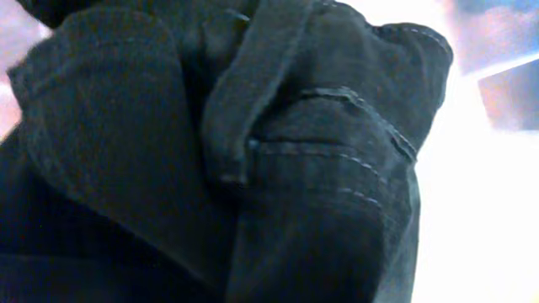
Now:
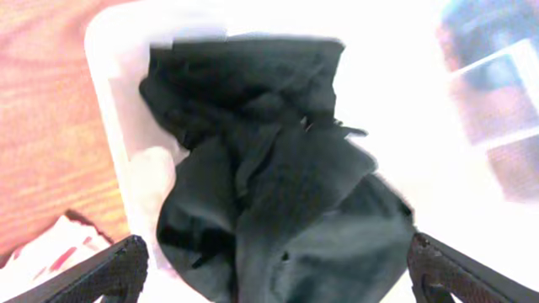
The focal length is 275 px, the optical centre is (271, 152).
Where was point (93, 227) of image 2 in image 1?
out of view
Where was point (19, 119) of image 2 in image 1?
out of view
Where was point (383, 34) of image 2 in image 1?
out of view
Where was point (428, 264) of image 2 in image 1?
on the gripper
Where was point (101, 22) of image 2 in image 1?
out of view
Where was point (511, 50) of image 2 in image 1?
out of view
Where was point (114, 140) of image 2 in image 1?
out of view
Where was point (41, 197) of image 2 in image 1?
out of view
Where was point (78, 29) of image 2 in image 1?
out of view
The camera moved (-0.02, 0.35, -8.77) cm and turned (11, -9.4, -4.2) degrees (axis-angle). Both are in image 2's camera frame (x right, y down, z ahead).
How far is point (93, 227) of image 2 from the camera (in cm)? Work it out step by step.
Same point in image 1: out of view, so can't triangulate
Depth by eye ≈ 28.4 cm
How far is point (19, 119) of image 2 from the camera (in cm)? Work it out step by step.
Same point in image 1: out of view, so can't triangulate
Depth by eye ≈ 29.6 cm
